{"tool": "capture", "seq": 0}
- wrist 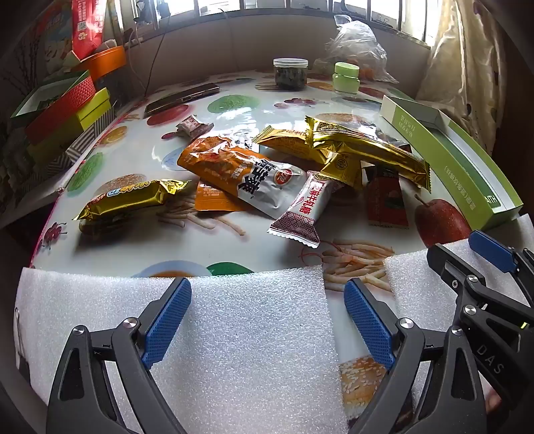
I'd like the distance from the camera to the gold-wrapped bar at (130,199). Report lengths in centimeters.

around 15.1 cm

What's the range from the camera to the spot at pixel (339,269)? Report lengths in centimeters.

around 12.5 cm

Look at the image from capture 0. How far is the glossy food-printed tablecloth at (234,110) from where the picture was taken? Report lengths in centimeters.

around 27.8 cm

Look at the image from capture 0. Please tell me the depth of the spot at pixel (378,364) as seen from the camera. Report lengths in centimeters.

around 8.4 cm

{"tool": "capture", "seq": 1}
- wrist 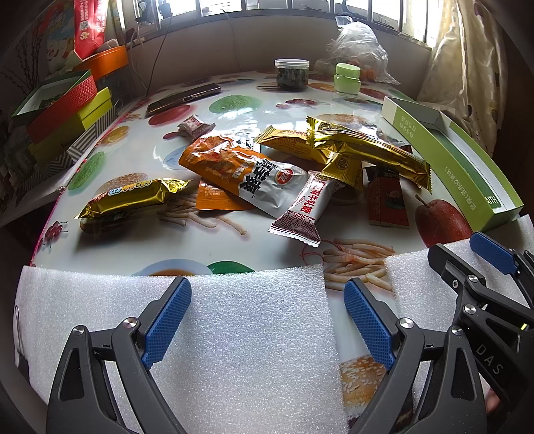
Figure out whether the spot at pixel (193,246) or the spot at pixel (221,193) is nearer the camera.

the spot at pixel (193,246)

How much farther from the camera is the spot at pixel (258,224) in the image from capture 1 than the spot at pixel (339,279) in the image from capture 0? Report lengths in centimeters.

2.8 cm

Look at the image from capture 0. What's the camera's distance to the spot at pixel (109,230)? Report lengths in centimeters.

around 15.4 cm

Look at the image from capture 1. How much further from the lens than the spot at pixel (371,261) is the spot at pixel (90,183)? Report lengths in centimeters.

around 8.0 cm

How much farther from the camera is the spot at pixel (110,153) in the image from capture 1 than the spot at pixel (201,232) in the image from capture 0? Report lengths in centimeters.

9.8 cm

